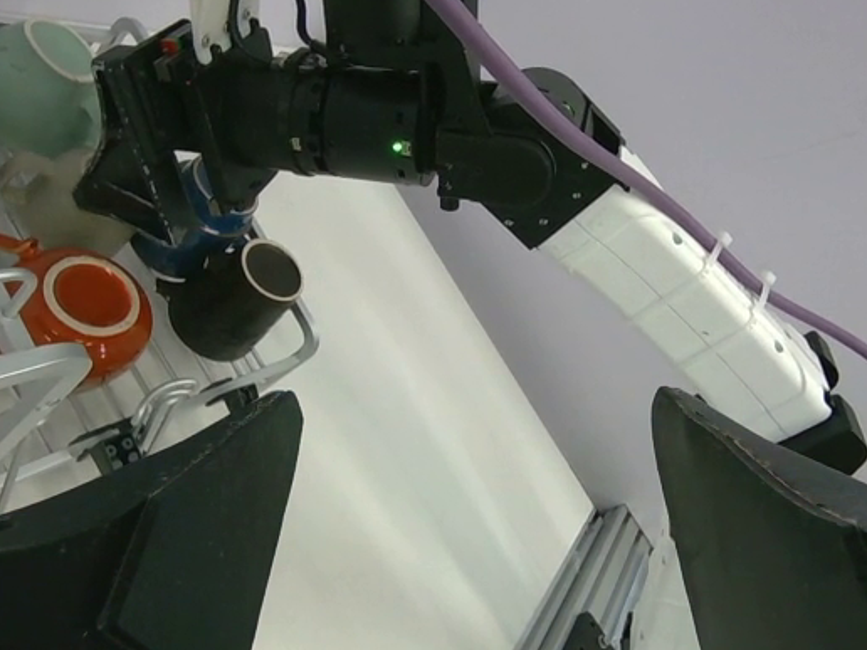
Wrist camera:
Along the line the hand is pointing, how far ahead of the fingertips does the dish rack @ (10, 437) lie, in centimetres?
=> 4.0 cm
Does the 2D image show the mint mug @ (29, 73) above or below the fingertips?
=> Above
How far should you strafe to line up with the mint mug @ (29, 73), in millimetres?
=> Left by 280 mm
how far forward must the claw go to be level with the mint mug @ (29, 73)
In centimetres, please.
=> 29.7 cm
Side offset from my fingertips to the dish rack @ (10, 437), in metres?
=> Left by 0.172 m
